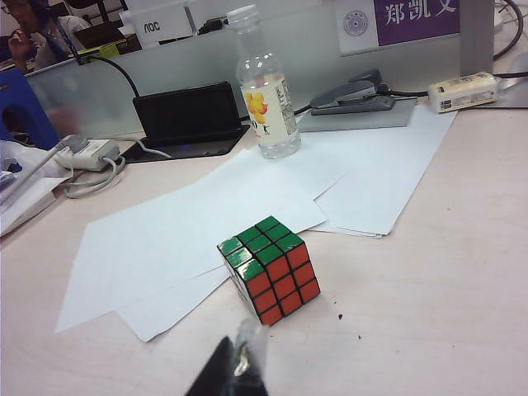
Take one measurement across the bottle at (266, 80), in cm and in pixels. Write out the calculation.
True span ≈ 6.0 cm
Endpoints: (241, 89), (283, 75)
Span in the image = √((283 - 241)² + (89 - 75)²) = 44 px
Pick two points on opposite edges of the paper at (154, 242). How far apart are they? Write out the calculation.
True span ≈ 29.9 cm
Endpoints: (70, 280), (296, 180)
Span in the image = √((296 - 70)² + (280 - 180)²) = 247 px
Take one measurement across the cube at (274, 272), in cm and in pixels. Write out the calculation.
True span ≈ 7.8 cm
Endpoints: (250, 228), (295, 310)
Span in the image = √((295 - 250)² + (310 - 228)²) = 94 px
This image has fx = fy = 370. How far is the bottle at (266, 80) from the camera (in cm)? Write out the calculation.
Distance from the camera = focal length · true span / span in the image = 370 · 6.0 / 44 = 50.5 cm
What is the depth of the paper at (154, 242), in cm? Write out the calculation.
Distance from the camera = focal length · true span / span in the image = 370 · 29.9 / 247 = 44.8 cm
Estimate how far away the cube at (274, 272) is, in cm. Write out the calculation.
Distance from the camera = focal length · true span / span in the image = 370 · 7.8 / 94 = 30.7 cm
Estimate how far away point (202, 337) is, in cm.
31.9
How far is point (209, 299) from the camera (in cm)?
35.4
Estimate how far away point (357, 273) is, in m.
0.330
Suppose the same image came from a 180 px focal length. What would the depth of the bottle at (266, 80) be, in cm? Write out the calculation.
Distance from the camera = focal length · true span / span in the image = 180 · 6.0 / 44 = 24.5 cm
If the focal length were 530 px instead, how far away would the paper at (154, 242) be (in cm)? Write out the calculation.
Distance from the camera = focal length · true span / span in the image = 530 · 29.9 / 247 = 64.2 cm
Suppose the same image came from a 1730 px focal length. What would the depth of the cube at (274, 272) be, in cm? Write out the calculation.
Distance from the camera = focal length · true span / span in the image = 1730 · 7.8 / 94 = 143.6 cm
